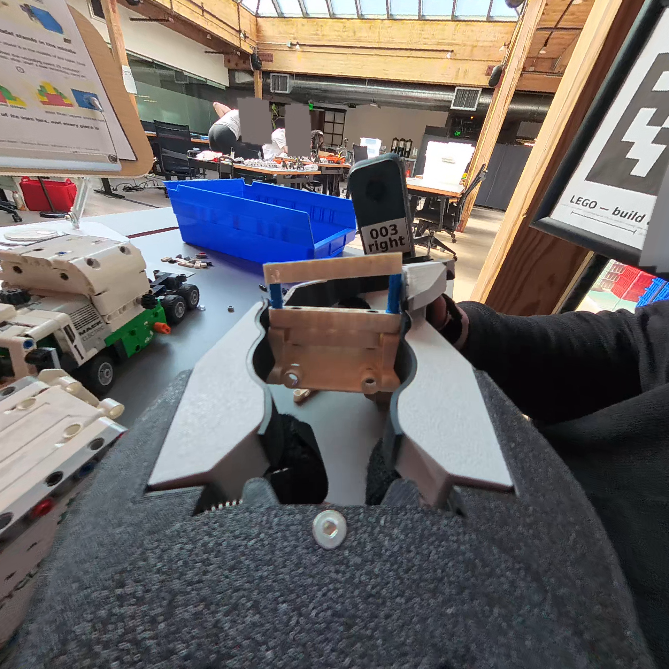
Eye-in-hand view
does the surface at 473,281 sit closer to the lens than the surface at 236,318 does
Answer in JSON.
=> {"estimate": false}
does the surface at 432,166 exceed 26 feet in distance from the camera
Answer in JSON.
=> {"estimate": false}
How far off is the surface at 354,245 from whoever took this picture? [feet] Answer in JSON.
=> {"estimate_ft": 8.8}
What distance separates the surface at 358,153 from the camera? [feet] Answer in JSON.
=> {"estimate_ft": 10.1}
